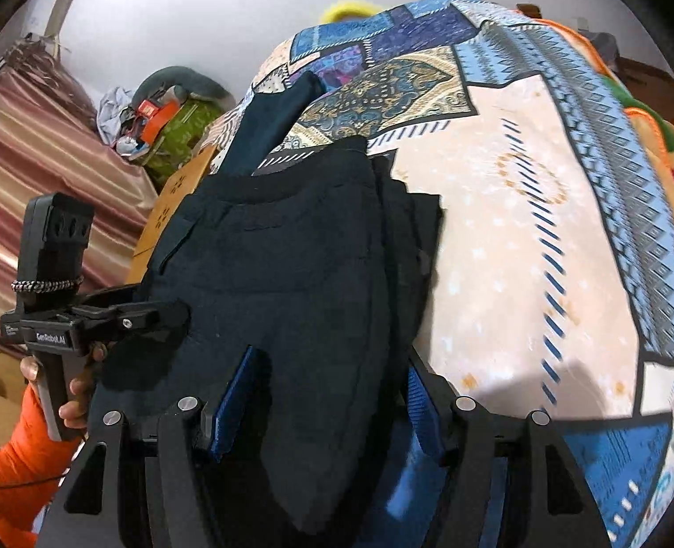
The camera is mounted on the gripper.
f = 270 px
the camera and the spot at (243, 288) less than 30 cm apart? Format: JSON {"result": true}
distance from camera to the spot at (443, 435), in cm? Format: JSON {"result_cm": 6.2}
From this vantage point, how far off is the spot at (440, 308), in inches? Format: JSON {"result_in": 4.8}
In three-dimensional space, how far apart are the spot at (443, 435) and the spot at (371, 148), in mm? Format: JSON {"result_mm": 231}
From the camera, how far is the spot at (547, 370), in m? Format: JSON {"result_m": 0.086}
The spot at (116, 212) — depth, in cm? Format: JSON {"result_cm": 128.2}
